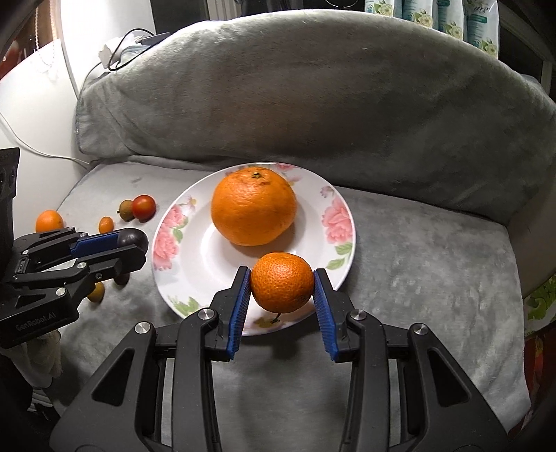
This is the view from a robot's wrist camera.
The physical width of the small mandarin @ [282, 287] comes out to 35 mm.
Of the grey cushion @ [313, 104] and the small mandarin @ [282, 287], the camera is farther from the grey cushion.
